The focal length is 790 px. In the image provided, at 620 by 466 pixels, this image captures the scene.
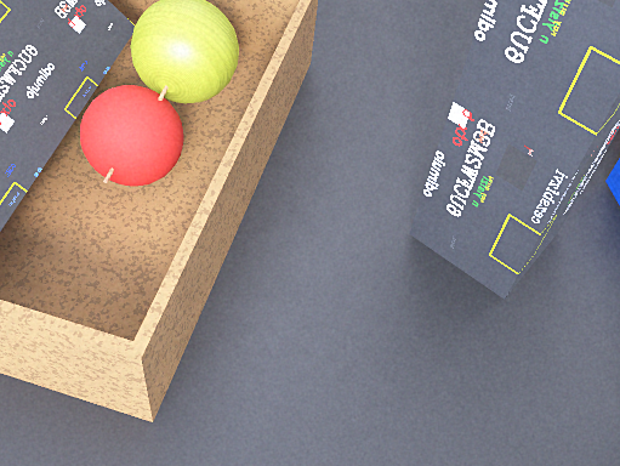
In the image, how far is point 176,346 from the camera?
422 millimetres

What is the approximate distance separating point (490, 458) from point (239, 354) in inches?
5.83

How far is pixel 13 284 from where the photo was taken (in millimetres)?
456

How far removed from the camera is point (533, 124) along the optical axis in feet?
1.262

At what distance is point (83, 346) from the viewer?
1.203ft

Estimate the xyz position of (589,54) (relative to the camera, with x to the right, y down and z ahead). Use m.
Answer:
(0.121, -0.077, 0.340)

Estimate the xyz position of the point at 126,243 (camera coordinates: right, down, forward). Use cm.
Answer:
(-11.2, 0.6, 48.0)

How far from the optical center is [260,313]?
18.24 inches

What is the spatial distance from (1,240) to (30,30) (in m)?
0.128

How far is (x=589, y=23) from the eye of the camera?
0.332 metres

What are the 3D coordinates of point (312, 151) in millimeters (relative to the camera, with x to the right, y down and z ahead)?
(2, -56, 542)

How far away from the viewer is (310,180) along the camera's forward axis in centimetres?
52.6

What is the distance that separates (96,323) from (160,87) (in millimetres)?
147

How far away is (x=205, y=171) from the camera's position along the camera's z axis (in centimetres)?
51.9

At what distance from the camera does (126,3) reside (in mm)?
589
